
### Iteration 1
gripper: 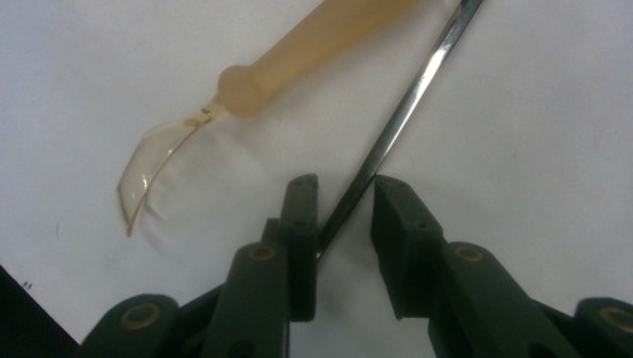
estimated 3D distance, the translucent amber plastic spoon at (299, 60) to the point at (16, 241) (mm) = 117
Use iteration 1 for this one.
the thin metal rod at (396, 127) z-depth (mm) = 109

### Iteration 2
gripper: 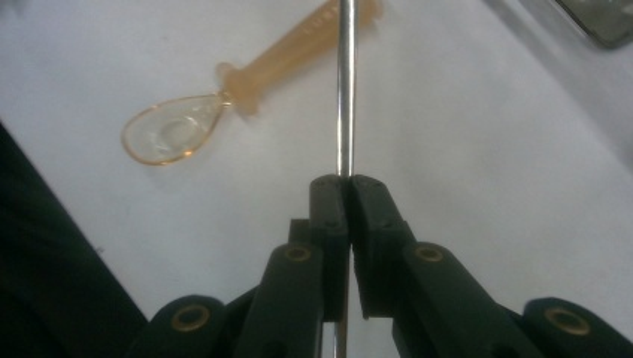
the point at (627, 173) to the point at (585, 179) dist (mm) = 19
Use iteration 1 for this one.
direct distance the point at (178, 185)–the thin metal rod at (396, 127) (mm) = 76

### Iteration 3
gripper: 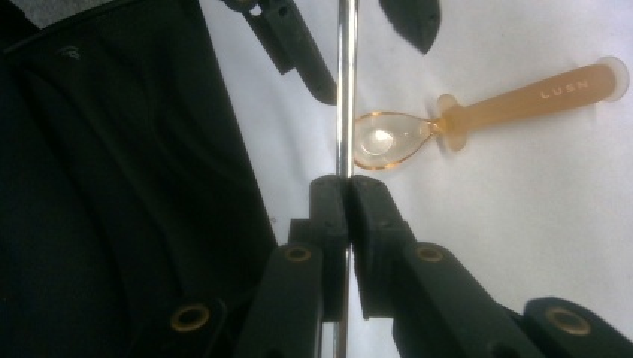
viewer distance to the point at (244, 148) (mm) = 172
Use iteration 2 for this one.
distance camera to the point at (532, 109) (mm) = 152

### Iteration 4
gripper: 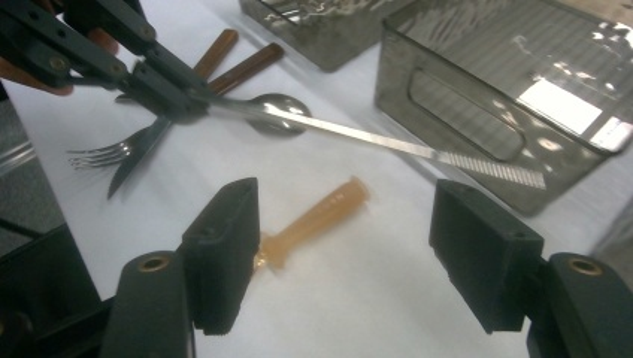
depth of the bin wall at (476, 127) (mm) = 204
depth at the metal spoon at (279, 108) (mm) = 269
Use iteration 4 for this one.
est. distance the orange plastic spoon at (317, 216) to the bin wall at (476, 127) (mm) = 117
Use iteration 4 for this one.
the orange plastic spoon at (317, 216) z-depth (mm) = 219
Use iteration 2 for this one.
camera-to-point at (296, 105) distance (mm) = 155
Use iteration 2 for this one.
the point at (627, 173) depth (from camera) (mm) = 149
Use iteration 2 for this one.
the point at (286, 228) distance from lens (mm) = 151
